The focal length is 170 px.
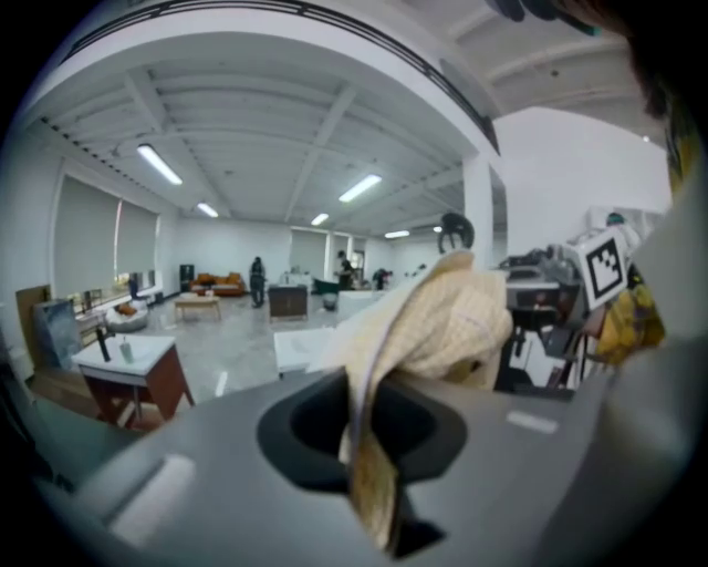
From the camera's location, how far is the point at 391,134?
1.607 metres

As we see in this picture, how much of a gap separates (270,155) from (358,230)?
359.9 cm

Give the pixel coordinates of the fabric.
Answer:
(435,320)

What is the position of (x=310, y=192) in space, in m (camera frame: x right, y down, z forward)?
(-1.023, -2.078, 3.451)

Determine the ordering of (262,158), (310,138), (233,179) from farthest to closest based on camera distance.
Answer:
(233,179) → (262,158) → (310,138)

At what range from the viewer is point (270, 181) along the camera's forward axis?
283.6 cm

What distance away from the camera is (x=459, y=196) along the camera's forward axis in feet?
9.749

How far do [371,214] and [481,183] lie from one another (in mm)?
3011

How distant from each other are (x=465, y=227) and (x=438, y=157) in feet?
7.516

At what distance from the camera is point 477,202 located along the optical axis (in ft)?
4.814

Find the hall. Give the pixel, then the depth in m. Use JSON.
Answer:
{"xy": [256, 278], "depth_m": 3.907}

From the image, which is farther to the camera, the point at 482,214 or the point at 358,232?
the point at 358,232

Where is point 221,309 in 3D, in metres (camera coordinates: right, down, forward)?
(-3.351, 0.658, 3.514)

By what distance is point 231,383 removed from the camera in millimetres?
1388

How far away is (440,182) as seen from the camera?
2.330m

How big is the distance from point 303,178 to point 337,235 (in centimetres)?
286.7

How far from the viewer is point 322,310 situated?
14.097 ft

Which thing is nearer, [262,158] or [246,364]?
[246,364]

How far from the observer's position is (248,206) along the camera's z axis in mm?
4104
